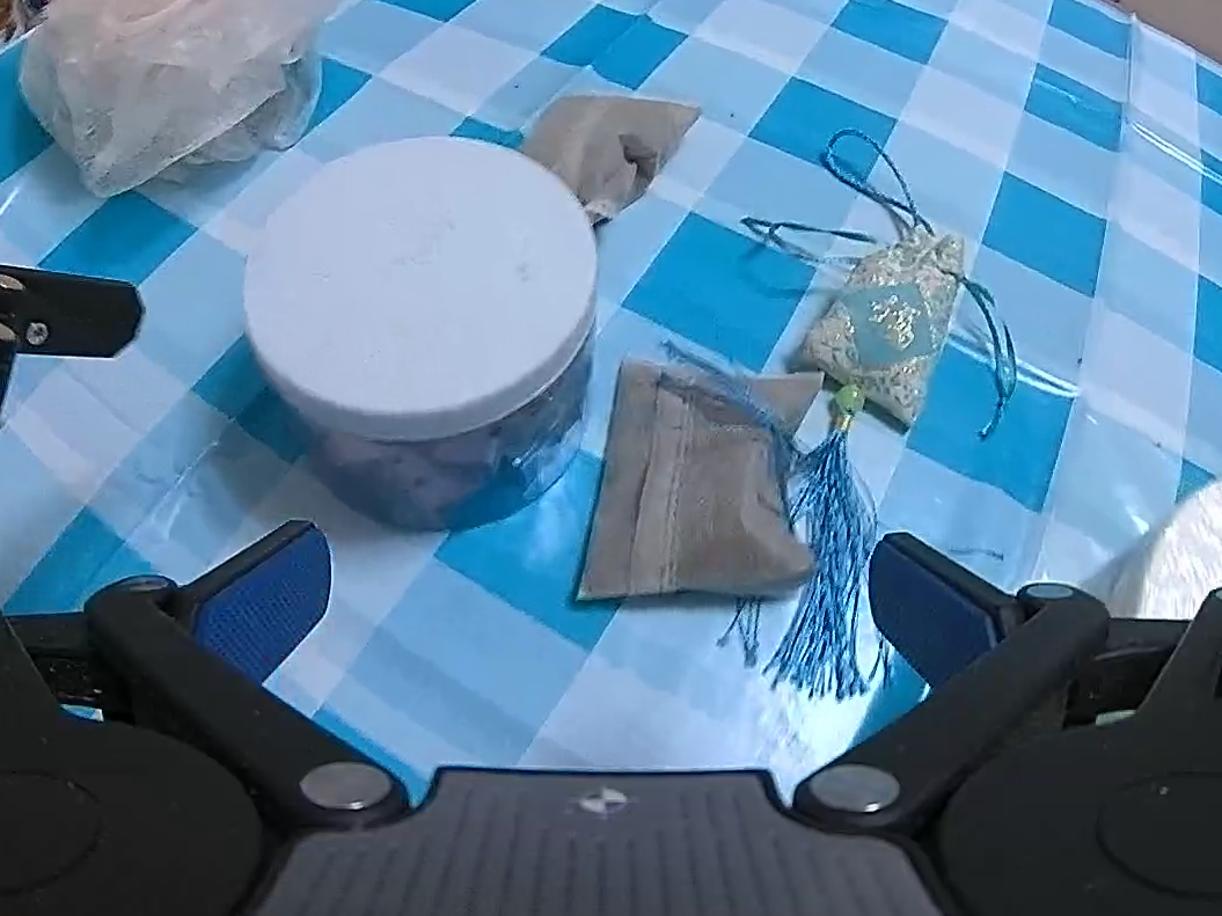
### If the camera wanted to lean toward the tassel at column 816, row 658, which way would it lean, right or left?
right

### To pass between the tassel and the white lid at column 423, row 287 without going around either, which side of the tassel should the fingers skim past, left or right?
left

